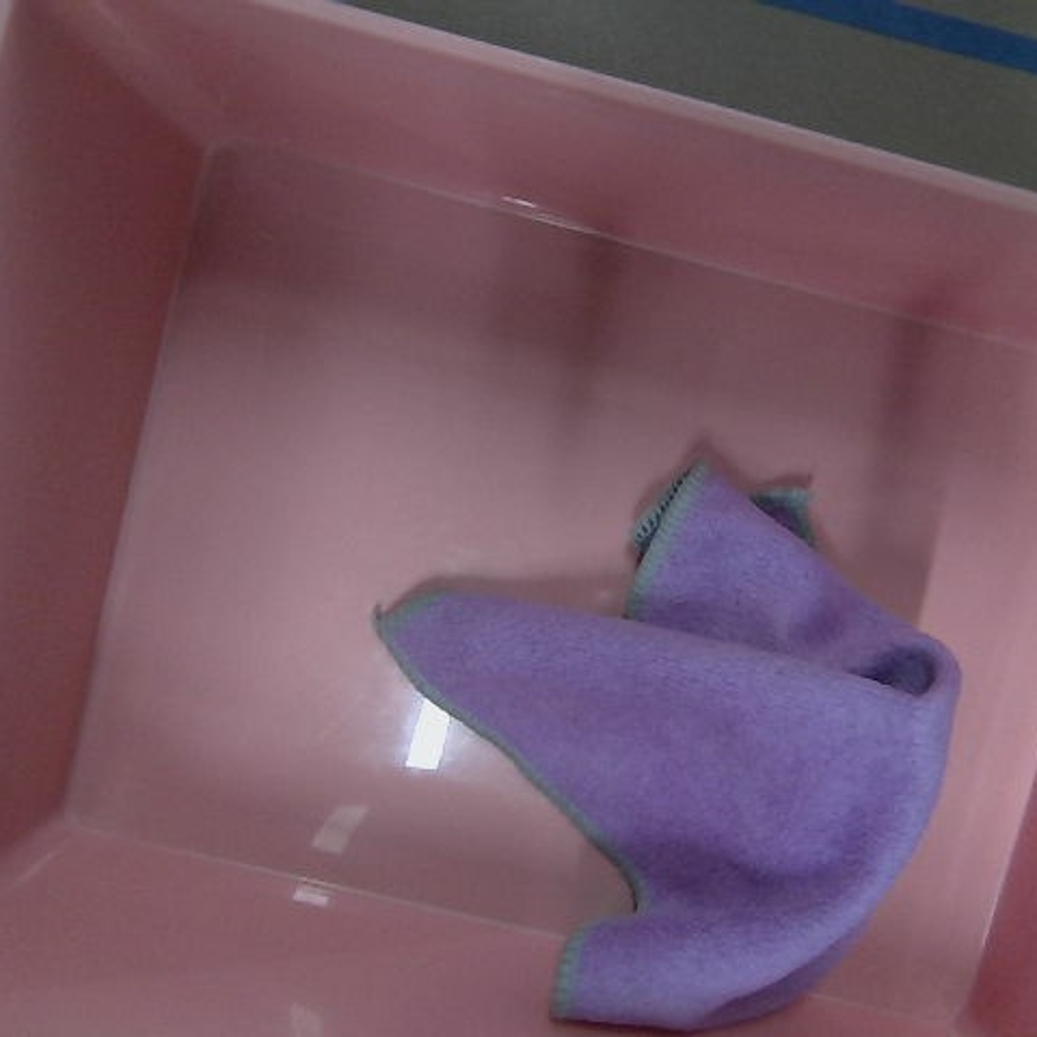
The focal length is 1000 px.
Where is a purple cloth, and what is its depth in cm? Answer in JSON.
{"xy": [742, 735], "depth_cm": 27.5}
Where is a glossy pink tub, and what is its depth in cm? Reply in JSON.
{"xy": [329, 307], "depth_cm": 30.4}
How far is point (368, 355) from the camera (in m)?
0.306
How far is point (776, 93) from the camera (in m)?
0.306
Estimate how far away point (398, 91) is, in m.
0.235
